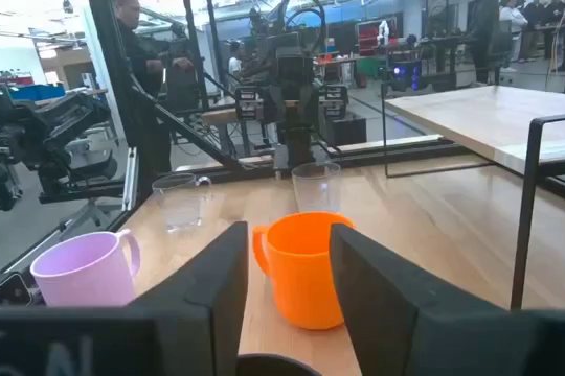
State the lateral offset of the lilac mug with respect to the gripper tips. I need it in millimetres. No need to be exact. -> 175 mm left
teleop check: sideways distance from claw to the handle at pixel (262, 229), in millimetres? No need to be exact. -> 10 mm left
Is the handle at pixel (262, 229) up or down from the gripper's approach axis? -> down
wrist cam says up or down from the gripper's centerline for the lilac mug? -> down
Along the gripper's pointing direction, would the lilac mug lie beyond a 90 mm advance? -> yep
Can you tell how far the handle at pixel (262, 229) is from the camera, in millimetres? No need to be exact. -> 353 mm
